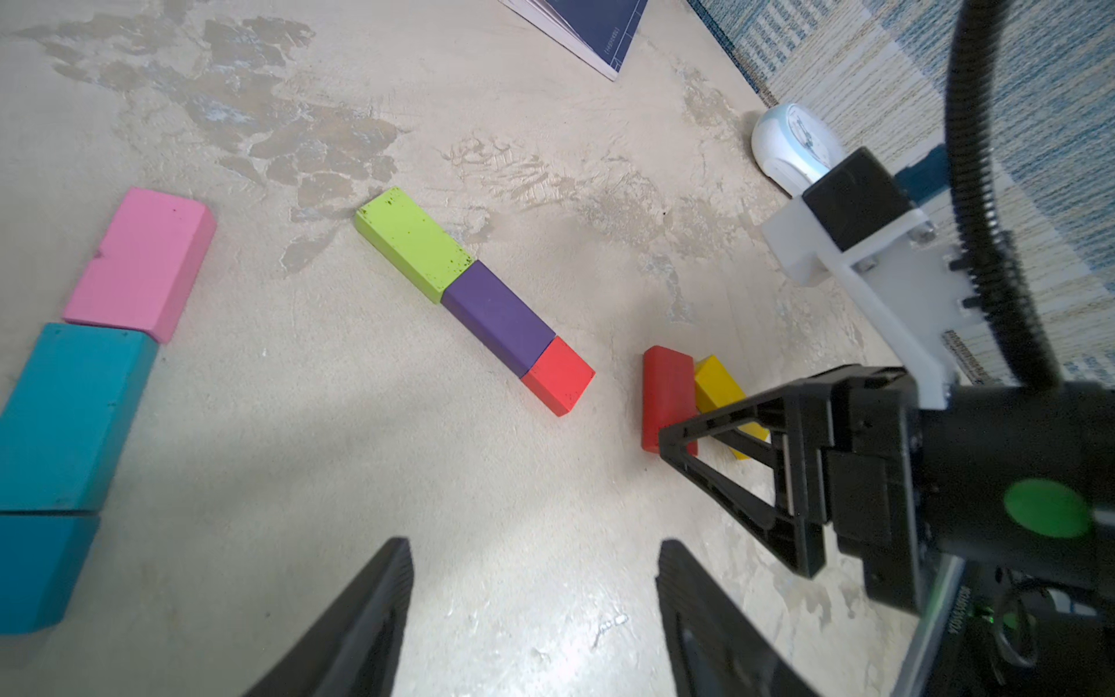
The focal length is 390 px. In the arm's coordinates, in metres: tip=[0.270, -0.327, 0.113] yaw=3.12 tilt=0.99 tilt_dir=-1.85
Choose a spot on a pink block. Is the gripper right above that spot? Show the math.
Pink block: at (141, 263)
Going straight down, the gripper lands at: (464, 556)
Error right in the image: about -0.146 m
Error up in the image: about 0.101 m
Image right, in the arm's axes = (cos(yaw), sin(yaw)) = (cos(3.12), sin(3.12)) = (-1.000, 0.022)
Image up, in the arm's axes = (-sin(yaw), cos(yaw)) = (-0.022, -1.000)
Move = error right * image right + error up * image up = -0.146 * (-1.000, 0.022) + 0.101 * (-0.022, -1.000) = (0.144, -0.104) m
Goal = tip + move = (0.270, -0.327) + (0.144, -0.104) = (0.414, -0.431) m
Length of the move = sqrt(0.144^2 + (-0.104)^2) = 0.178 m
Lined up (within 0.02 m)? 0.178 >= 0.02, so no
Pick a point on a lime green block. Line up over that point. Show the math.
Lime green block: at (413, 250)
Going straight down, the gripper lands at: (464, 556)
Error right in the image: about -0.043 m
Error up in the image: about 0.139 m
Image right, in the arm's axes = (cos(yaw), sin(yaw)) = (cos(3.12), sin(3.12)) = (-1.000, 0.022)
Image up, in the arm's axes = (-sin(yaw), cos(yaw)) = (-0.022, -1.000)
Move = error right * image right + error up * image up = -0.043 * (-1.000, 0.022) + 0.139 * (-0.022, -1.000) = (0.040, -0.140) m
Goal = tip + move = (0.270, -0.327) + (0.040, -0.140) = (0.310, -0.467) m
Length of the move = sqrt(0.040^2 + (-0.140)^2) = 0.146 m
Lined up before the move (within 0.02 m)? 0.146 >= 0.02, so no
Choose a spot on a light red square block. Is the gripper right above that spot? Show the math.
Light red square block: at (558, 376)
Going straight down, the gripper lands at: (464, 556)
Error right in the image: about 0.042 m
Error up in the image: about 0.083 m
Image right, in the arm's axes = (cos(yaw), sin(yaw)) = (cos(3.12), sin(3.12)) = (-1.000, 0.022)
Image up, in the arm's axes = (-sin(yaw), cos(yaw)) = (-0.022, -1.000)
Move = error right * image right + error up * image up = 0.042 * (-1.000, 0.022) + 0.083 * (-0.022, -1.000) = (-0.044, -0.082) m
Goal = tip + move = (0.270, -0.327) + (-0.044, -0.082) = (0.226, -0.409) m
Length of the move = sqrt((-0.044)^2 + (-0.082)^2) = 0.093 m
Lined up (within 0.02 m)? 0.093 >= 0.02, so no
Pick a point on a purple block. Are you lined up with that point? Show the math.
Purple block: at (499, 316)
Going straight down, the gripper lands at: (464, 556)
Error right in the image: about 0.007 m
Error up in the image: about 0.111 m
Image right, in the arm's axes = (cos(yaw), sin(yaw)) = (cos(3.12), sin(3.12)) = (-1.000, 0.022)
Image up, in the arm's axes = (-sin(yaw), cos(yaw)) = (-0.022, -1.000)
Move = error right * image right + error up * image up = 0.007 * (-1.000, 0.022) + 0.111 * (-0.022, -1.000) = (-0.009, -0.111) m
Goal = tip + move = (0.270, -0.327) + (-0.009, -0.111) = (0.261, -0.438) m
Length of the move = sqrt((-0.009)^2 + (-0.111)^2) = 0.111 m
Lined up (within 0.02 m)? 0.111 >= 0.02, so no
